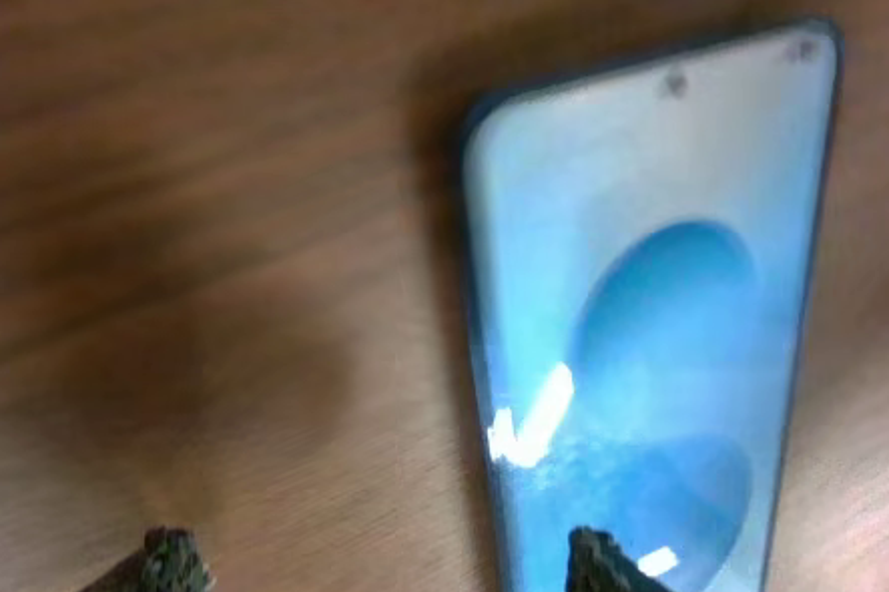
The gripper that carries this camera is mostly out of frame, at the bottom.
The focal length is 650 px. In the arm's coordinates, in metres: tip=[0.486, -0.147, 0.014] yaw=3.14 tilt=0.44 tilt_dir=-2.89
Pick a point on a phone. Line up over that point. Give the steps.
Phone: at (643, 165)
Going straight down, the gripper lands at: (339, 491)
Offset right in the picture ≈ 0.049 m
Offset up in the picture ≈ 0.055 m
Picture right, in the arm's axes = (cos(yaw), sin(yaw)) = (cos(3.14), sin(3.14)) = (-1.000, 0.002)
Picture up, in the arm's axes = (-sin(yaw), cos(yaw)) = (-0.002, -1.000)
Move = offset right · picture right + offset up · picture up = 0.049 · (-1.000, 0.002) + 0.055 · (-0.002, -1.000) = (-0.049, -0.055) m
Goal = tip + move = (0.486, -0.147) + (-0.049, -0.055) = (0.437, -0.202) m
Length of the move = √((-0.049)² + (-0.055)²) = 0.074 m
Lined up before moving (within 0.02 m)? 0.074 ≥ 0.02, so no
